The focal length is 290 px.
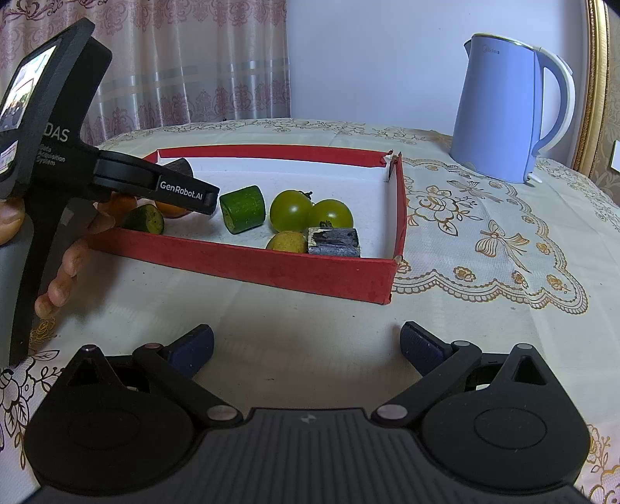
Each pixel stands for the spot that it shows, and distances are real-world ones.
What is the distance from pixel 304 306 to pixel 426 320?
0.243 ft

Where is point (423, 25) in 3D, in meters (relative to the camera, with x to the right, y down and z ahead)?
(0.403, -0.809, 0.704)

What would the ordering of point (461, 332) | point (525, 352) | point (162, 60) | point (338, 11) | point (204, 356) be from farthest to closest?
point (338, 11) > point (162, 60) > point (461, 332) > point (204, 356) > point (525, 352)

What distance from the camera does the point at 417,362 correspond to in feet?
0.360

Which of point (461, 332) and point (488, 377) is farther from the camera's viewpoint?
point (461, 332)

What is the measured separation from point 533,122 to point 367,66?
0.838 m

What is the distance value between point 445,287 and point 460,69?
95.7 cm

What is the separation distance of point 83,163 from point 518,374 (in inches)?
7.96

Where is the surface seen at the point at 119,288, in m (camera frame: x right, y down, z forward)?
(-0.139, 0.022, 0.181)

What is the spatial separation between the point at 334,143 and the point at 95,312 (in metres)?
0.408

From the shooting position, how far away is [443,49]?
2.372 feet

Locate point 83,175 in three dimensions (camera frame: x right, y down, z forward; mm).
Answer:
(-112, -41, 109)

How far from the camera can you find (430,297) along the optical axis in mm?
176

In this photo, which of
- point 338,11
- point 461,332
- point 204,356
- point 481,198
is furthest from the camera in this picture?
point 338,11

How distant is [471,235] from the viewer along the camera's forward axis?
9.13 inches

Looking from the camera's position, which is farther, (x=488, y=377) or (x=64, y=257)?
(x=64, y=257)

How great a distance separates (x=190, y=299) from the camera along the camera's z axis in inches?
6.87

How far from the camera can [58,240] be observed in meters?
0.116

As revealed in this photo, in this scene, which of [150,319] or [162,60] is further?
[162,60]

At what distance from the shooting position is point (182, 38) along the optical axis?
73.7cm

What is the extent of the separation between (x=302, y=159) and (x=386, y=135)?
26.9 centimetres

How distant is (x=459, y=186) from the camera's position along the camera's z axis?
31.8 centimetres

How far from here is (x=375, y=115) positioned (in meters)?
1.031
